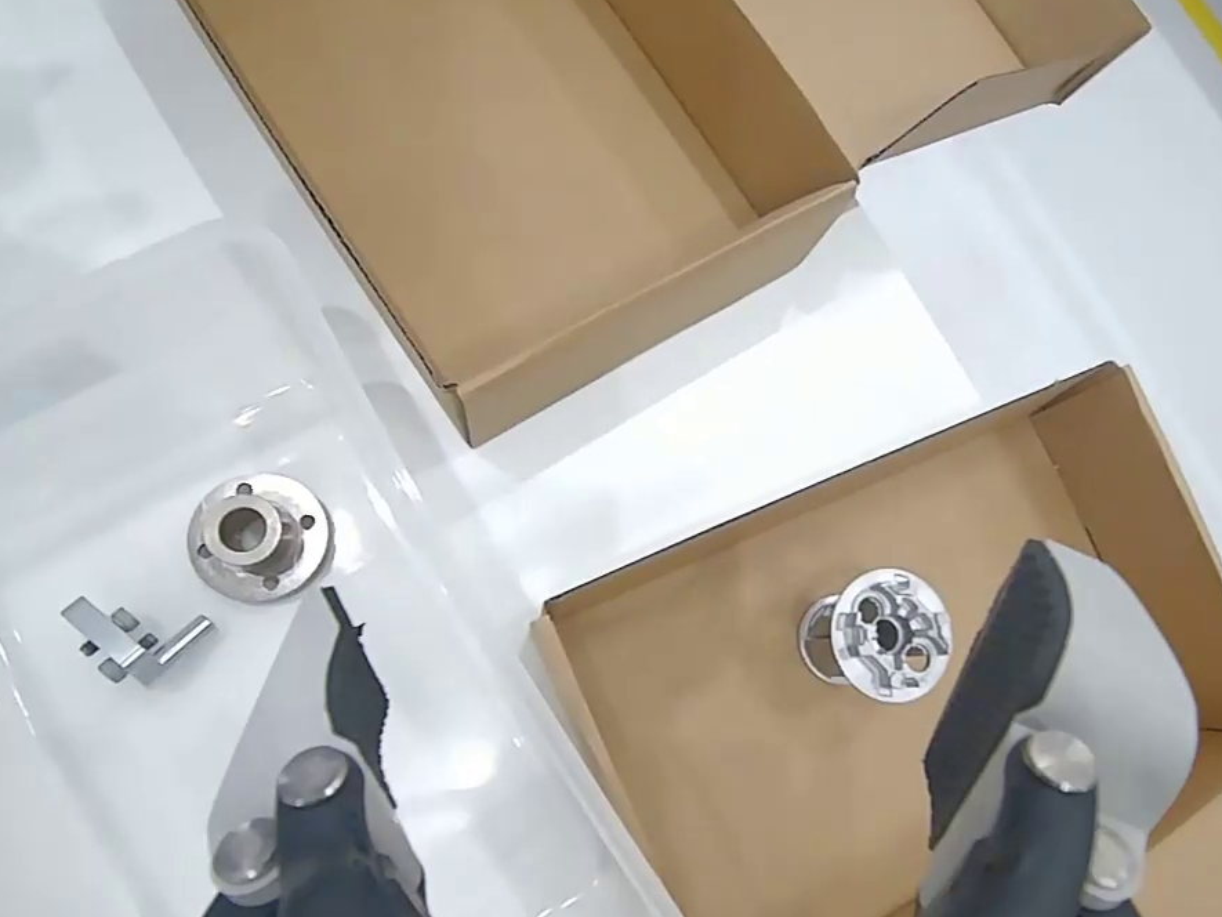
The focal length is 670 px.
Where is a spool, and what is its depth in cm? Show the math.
Pixel: (881, 655)
Opposite edges: (856, 691), (902, 569)
Size in the image = √((902 - 856)² + (691 - 569)²) = 130 px
Actual size ≈ 5.6 cm
Depth = focal length · actual size / size in the image = 670 · 5.6 / 130 = 28.9 cm
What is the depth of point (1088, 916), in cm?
7.7
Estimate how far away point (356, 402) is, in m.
0.308
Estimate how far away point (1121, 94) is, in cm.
135.5
